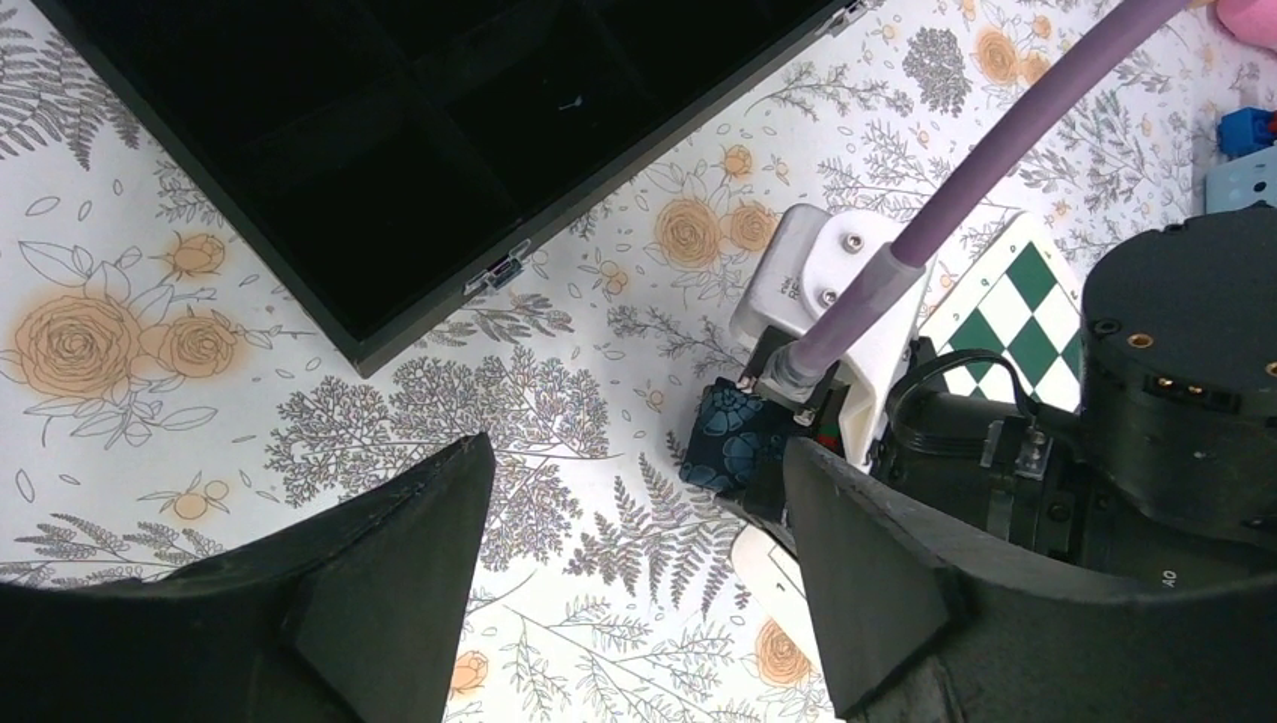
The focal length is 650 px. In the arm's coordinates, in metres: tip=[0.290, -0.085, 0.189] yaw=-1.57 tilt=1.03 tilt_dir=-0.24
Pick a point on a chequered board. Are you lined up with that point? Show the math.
Chequered board: at (1008, 312)
Spot straight below the gripper: (502, 445)
Error right in the image: about 0.338 m
Error up in the image: about 0.090 m
Image right, in the arm's axes = (cos(yaw), sin(yaw)) = (cos(-1.57), sin(-1.57)) = (0.001, -1.000)
Image up, in the arm's axes = (-sin(yaw), cos(yaw)) = (1.000, 0.001)
Move = error right * image right + error up * image up = 0.338 * (0.001, -1.000) + 0.090 * (1.000, 0.001) = (0.090, -0.338) m
New position = tip + move = (0.290, -0.085) + (0.090, -0.338) = (0.380, -0.423) m
Length of the move = sqrt(0.090^2 + (-0.338)^2) = 0.350 m
Lined up (within 0.02 m)? 0.350 >= 0.02, so no
